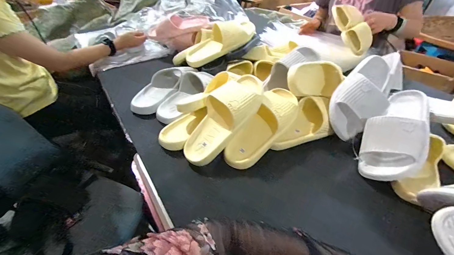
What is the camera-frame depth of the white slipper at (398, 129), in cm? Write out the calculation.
Edge pixels: (396, 92), (396, 180)
Actual size across the line of sight: about 19.4 cm
Apparent size = 180 - 92 = 88 px
Focal length: about 230 px
Depth = focal length * actual size / apparent size = 230 * 19.4 / 88 = 50.7 cm
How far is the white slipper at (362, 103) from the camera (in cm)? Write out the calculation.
Edge pixels: (389, 69), (331, 127)
Actual size across the line of sight: about 20.1 cm
Apparent size = sqrt((389 - 331)^2 + (127 - 69)^2) = 82 px
Depth = focal length * actual size / apparent size = 230 * 20.1 / 82 = 56.4 cm
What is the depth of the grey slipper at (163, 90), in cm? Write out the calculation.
Edge pixels: (182, 67), (135, 113)
Actual size across the line of sight: about 19.8 cm
Apparent size = sqrt((182 - 135)^2 + (113 - 67)^2) = 66 px
Depth = focal length * actual size / apparent size = 230 * 19.8 / 66 = 69.0 cm
